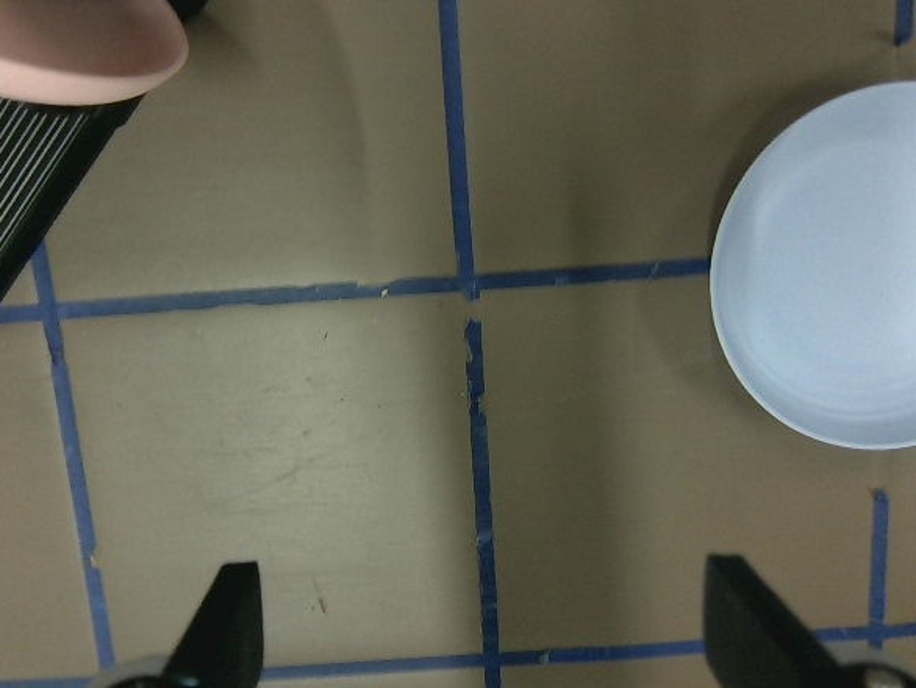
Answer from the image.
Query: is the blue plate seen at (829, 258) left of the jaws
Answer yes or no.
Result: no
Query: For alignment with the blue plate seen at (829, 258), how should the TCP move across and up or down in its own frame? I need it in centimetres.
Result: 22.0 to the right and 6.3 up
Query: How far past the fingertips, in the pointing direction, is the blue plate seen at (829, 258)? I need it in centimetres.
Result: 25.7
